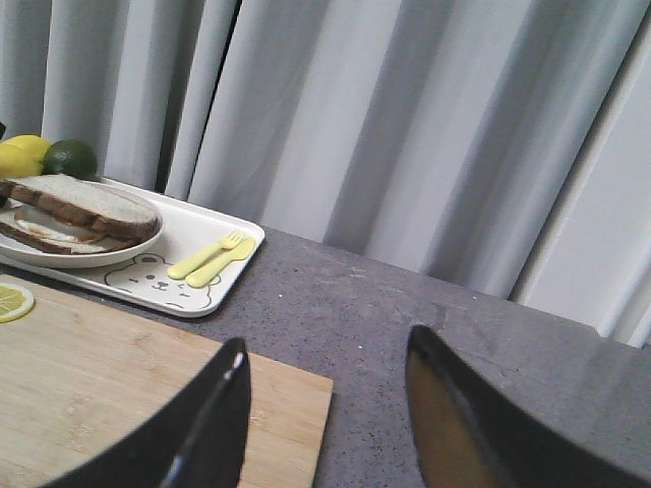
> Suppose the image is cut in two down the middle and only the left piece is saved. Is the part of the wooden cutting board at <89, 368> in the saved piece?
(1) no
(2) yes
(2) yes
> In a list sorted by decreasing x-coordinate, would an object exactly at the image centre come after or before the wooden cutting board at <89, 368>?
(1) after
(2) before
(2) before
